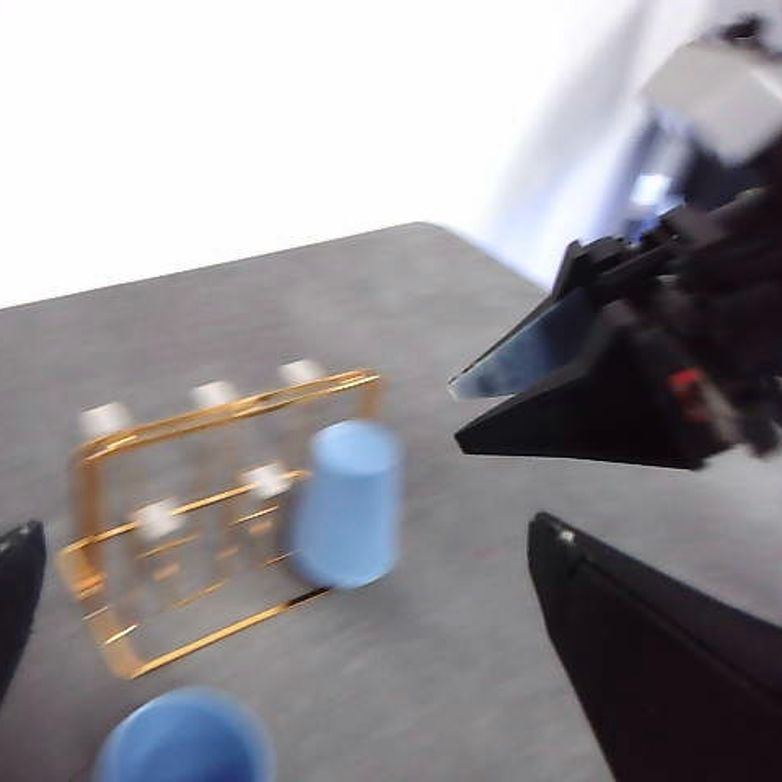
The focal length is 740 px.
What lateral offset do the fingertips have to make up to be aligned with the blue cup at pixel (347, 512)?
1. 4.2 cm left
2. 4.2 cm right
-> 2. 4.2 cm right
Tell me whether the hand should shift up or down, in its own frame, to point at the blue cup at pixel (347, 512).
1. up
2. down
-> 2. down
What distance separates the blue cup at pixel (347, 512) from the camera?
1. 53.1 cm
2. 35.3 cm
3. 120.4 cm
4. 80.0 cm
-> 1. 53.1 cm
